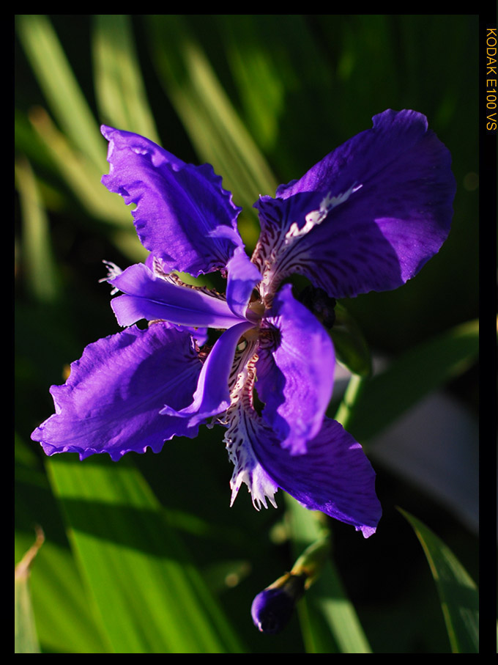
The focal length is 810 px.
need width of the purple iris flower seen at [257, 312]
9.3 cm
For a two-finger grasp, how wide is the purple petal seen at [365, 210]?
2.9 cm
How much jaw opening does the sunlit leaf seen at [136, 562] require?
2.6 cm
